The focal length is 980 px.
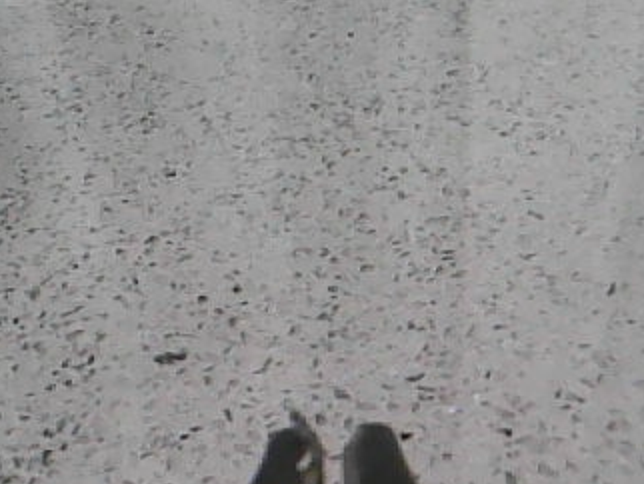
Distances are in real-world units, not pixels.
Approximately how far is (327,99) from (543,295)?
0.316ft

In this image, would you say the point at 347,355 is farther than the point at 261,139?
No

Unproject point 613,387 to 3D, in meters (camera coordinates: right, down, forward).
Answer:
(0.053, 0.026, 0.179)

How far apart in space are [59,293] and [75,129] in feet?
0.229

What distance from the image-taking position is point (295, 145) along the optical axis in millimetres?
252

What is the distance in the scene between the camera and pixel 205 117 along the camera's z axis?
26.6 cm

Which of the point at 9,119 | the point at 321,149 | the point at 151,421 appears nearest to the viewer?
the point at 151,421

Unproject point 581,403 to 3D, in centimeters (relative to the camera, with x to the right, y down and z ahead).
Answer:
(4.6, 2.9, 17.6)

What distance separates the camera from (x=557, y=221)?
219mm

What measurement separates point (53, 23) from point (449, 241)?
0.173m

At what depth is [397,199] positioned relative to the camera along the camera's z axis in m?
0.230

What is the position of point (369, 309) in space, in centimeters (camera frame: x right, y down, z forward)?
(1.0, 1.4, 19.9)

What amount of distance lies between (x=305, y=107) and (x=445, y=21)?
0.212 ft

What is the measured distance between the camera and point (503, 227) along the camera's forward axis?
0.716 feet

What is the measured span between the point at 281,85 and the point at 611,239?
0.108 meters

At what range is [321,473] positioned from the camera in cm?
9.9

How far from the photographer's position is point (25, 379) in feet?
0.622

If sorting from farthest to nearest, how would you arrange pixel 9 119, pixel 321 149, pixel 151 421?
1. pixel 9 119
2. pixel 321 149
3. pixel 151 421

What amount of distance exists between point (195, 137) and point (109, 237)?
0.149 feet

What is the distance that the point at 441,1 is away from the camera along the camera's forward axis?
316mm

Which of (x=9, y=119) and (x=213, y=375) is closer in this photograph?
(x=213, y=375)

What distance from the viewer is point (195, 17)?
31.8cm

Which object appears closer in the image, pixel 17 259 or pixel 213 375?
pixel 213 375
